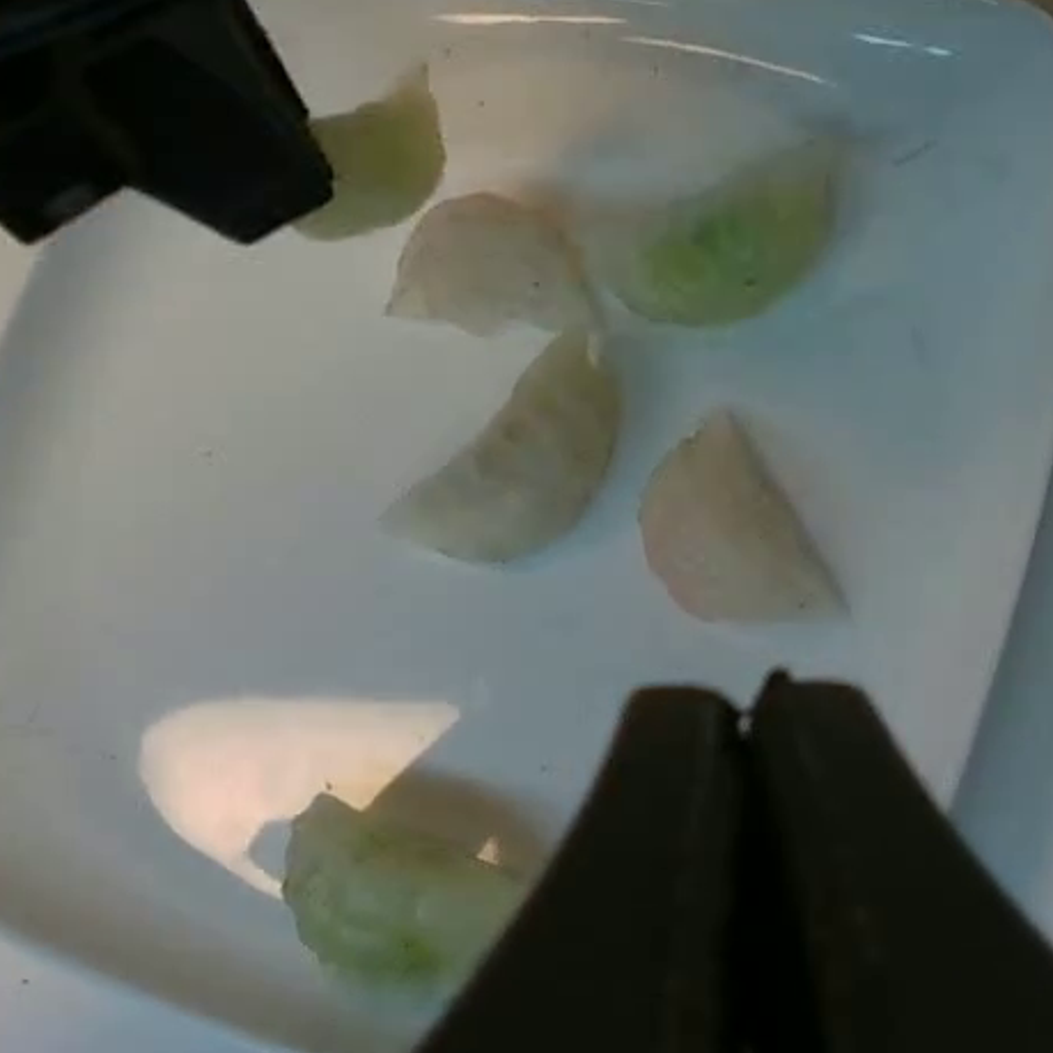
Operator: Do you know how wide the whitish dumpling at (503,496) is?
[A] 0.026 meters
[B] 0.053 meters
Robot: A
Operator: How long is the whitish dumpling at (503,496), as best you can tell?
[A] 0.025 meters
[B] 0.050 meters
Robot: B
